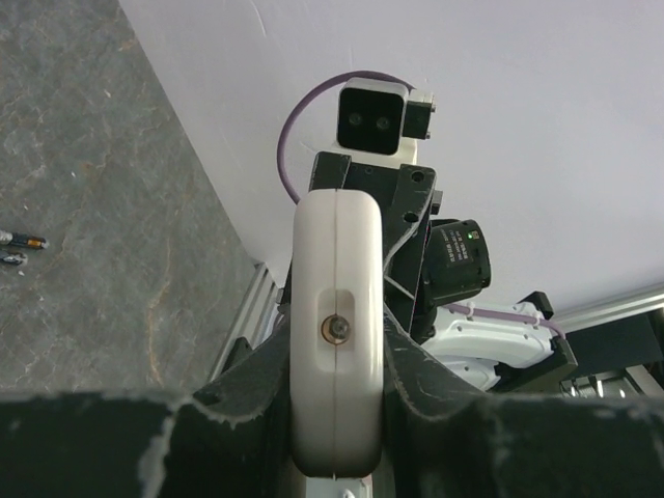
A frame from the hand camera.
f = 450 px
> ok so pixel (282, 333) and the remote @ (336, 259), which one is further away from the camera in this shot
pixel (282, 333)
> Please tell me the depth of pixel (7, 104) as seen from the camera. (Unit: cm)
37.8cm
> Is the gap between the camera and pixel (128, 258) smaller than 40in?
yes
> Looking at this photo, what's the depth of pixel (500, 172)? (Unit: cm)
72.6cm
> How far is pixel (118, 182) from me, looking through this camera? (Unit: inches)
19.3in
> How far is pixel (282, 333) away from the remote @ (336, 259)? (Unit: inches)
1.3in
